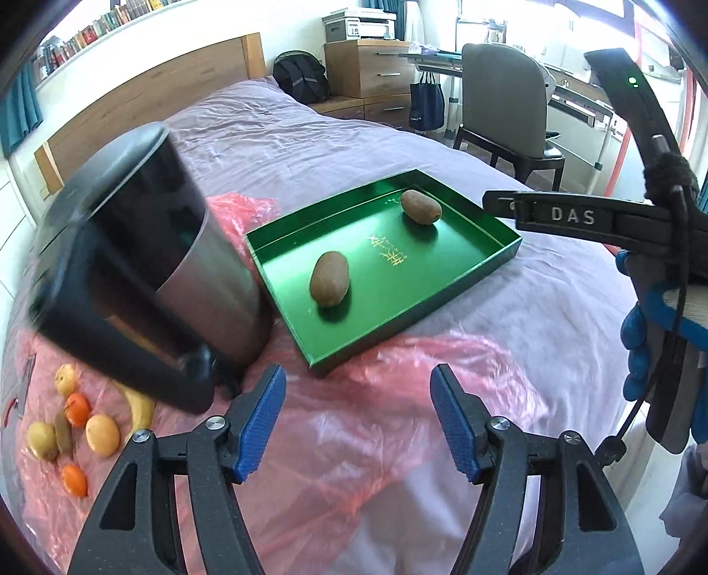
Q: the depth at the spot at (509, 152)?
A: 821 millimeters.
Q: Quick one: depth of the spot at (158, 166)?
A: 111 millimeters.
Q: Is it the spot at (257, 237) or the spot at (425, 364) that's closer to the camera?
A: The spot at (425, 364).
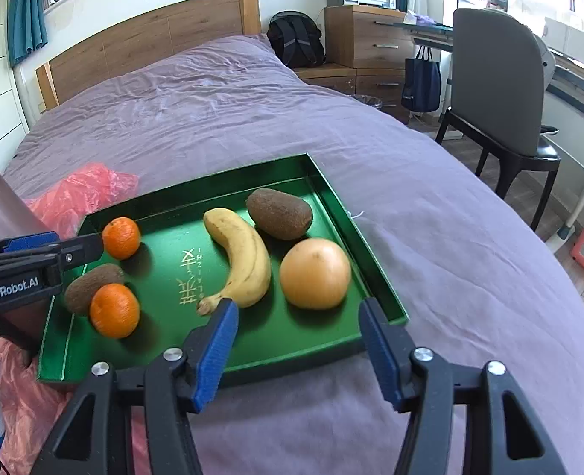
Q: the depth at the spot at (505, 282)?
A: 168 millimeters.
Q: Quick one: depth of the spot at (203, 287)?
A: 210 millimeters.
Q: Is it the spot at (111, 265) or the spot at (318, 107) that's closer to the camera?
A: The spot at (111, 265).
